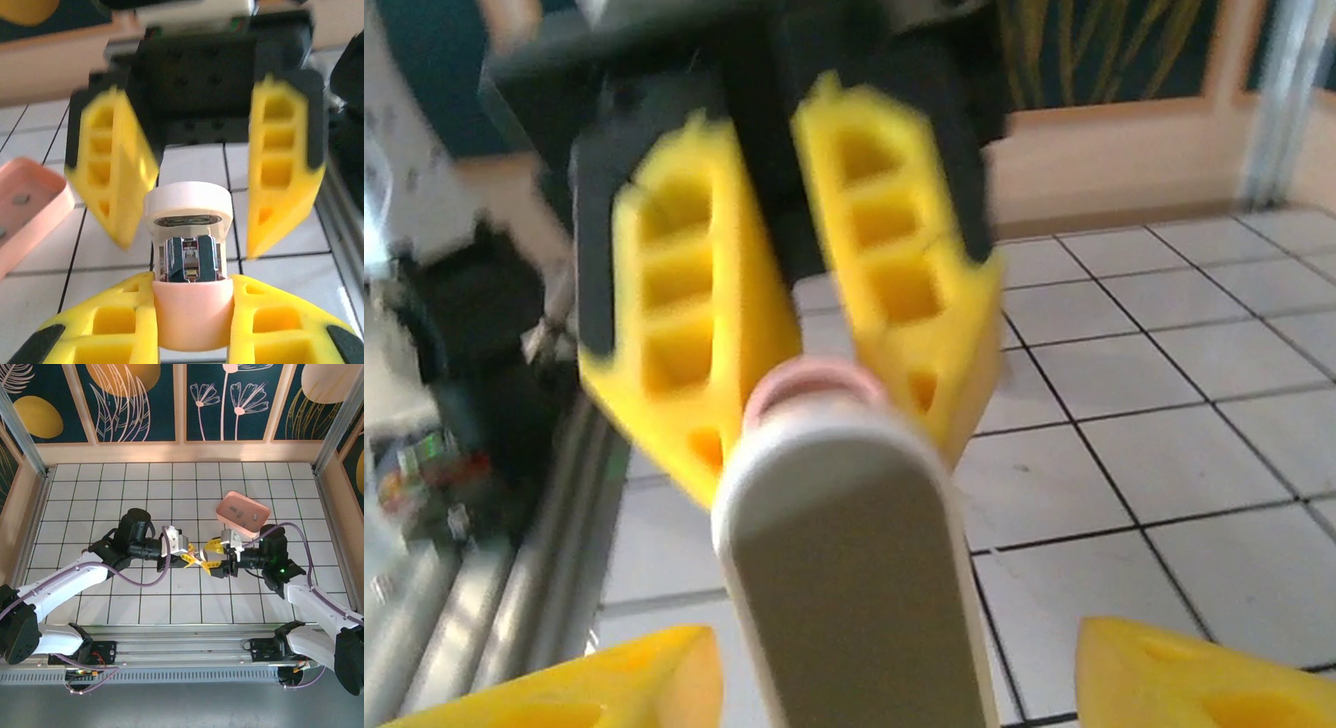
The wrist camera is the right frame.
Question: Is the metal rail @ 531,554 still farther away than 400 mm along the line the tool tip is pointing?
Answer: no

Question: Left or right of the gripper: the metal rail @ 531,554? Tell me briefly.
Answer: Easy: left.

